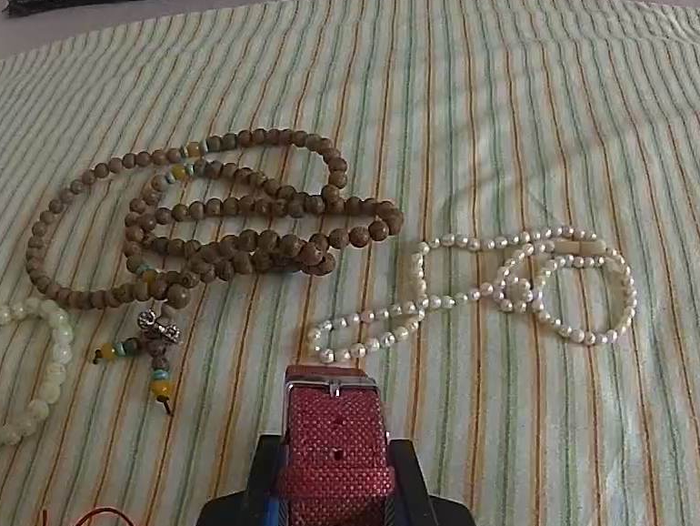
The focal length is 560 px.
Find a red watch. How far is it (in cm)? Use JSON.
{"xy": [334, 480], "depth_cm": 10.0}
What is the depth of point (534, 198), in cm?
19.4
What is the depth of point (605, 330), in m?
0.165
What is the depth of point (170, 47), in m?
0.279
